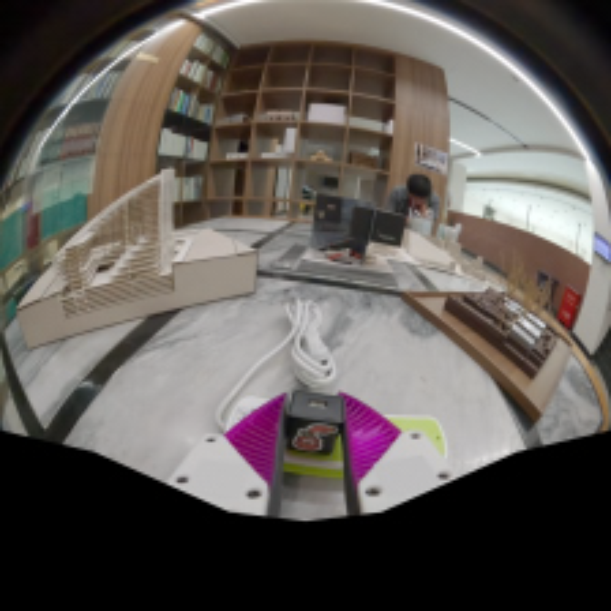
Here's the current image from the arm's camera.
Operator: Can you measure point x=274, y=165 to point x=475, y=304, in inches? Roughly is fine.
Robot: 116 in
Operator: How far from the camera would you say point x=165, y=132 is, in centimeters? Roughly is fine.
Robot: 145 cm
